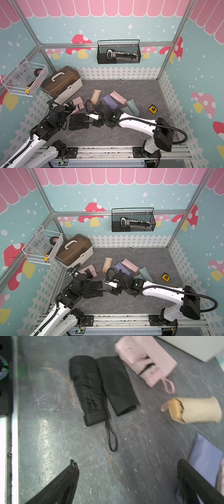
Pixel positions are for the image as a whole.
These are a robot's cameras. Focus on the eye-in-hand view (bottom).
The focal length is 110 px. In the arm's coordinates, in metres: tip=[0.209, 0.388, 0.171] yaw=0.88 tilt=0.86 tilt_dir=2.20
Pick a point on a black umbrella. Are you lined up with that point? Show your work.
Black umbrella: at (88, 388)
Where the gripper would land if lowered straight down: (107, 460)
Offset right in the picture ~ -0.056 m
Offset up in the picture ~ 0.145 m
Picture right, in the arm's axes = (cos(yaw), sin(yaw)) = (cos(0.88), sin(0.88)) = (0.637, 0.771)
Picture up, in the arm's axes = (-sin(yaw), cos(yaw)) = (-0.771, 0.637)
Move = offset right * picture right + offset up * picture up = -0.056 * (0.637, 0.771) + 0.145 * (-0.771, 0.637) = (-0.147, 0.049) m
Goal = tip + move = (0.209, 0.388) + (-0.147, 0.049) = (0.062, 0.437) m
Distance to move = sqrt((-0.147)**2 + 0.049**2) = 0.155 m
Lined up (within 0.02 m)? 0.155 >= 0.02, so no
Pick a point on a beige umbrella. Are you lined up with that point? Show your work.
Beige umbrella: at (196, 410)
Where the gripper would land if lowered straight down: (107, 460)
Offset right in the picture ~ 0.239 m
Offset up in the picture ~ 0.122 m
Picture right, in the arm's axes = (cos(yaw), sin(yaw)) = (cos(0.88), sin(0.88)) = (0.637, 0.771)
Picture up, in the arm's axes = (-sin(yaw), cos(yaw)) = (-0.771, 0.637)
Move = offset right * picture right + offset up * picture up = 0.239 * (0.637, 0.771) + 0.122 * (-0.771, 0.637) = (0.058, 0.262) m
Goal = tip + move = (0.209, 0.388) + (0.058, 0.262) = (0.267, 0.650) m
Distance to move = sqrt(0.058**2 + 0.262**2) = 0.268 m
Lined up (within 0.02 m)? 0.268 >= 0.02, so no
